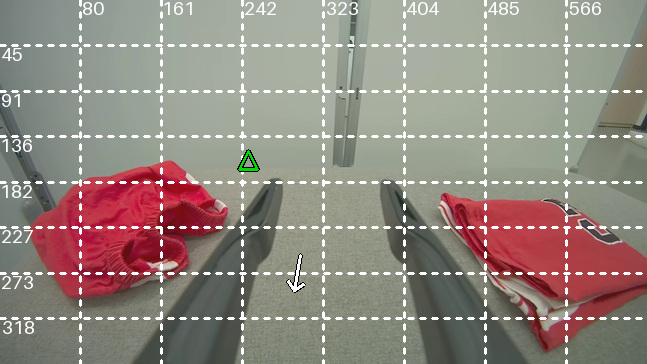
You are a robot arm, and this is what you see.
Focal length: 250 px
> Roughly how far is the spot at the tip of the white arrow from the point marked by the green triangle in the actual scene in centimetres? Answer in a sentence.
Measured point to point, the spot at the tip of the white arrow and the point marked by the green triangle are 64.4 centimeters apart.
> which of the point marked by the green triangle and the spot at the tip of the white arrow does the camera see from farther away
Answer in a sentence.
Of the point marked by the green triangle and the spot at the tip of the white arrow, the one farther from the camera is the point marked by the green triangle.
